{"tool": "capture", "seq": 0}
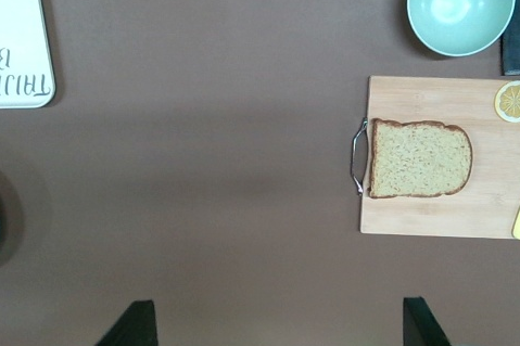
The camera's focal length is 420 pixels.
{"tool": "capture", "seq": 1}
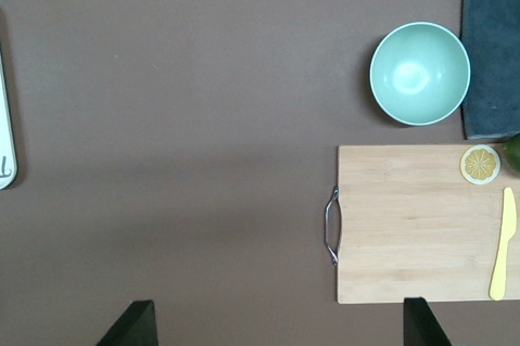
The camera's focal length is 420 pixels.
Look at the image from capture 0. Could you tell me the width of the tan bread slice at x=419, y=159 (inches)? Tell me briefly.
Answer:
Maybe 6.0in.
